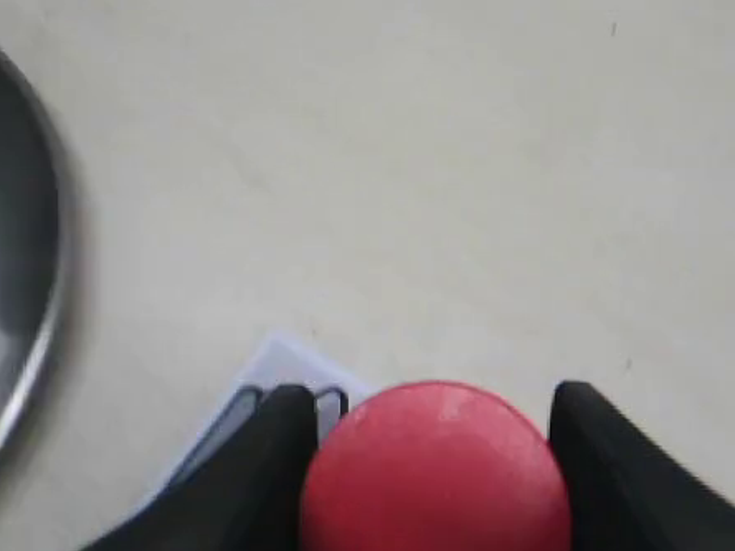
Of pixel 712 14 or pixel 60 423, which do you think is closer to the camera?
pixel 60 423

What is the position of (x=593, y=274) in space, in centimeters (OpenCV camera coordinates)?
(7.7, 0.0, 27.3)

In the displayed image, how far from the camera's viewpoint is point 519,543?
3.82 inches

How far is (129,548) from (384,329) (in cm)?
19.3

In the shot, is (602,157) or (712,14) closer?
(602,157)

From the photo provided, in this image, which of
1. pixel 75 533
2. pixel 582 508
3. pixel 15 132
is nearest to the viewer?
pixel 582 508

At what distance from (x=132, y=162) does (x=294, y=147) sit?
57 millimetres

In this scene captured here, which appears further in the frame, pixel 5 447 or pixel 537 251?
pixel 537 251

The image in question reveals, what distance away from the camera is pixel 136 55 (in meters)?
0.312

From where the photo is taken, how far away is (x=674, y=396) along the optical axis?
25.5 centimetres

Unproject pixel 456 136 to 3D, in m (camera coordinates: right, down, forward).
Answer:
(0.033, -0.051, 0.296)

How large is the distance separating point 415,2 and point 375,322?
0.137m

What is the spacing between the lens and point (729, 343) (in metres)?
0.262

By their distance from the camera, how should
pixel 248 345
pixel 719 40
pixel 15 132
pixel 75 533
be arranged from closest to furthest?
pixel 75 533 → pixel 248 345 → pixel 15 132 → pixel 719 40

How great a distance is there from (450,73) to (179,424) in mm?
161

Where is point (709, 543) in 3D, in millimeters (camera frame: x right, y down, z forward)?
(31, 24, 73)

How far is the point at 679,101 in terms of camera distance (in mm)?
301

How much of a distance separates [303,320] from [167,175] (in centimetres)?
7.4

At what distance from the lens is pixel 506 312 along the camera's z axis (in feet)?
0.878

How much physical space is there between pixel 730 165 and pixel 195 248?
19.2 cm

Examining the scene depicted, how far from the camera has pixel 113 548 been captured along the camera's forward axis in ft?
0.246

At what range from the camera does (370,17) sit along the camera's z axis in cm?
31.9

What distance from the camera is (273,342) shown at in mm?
265
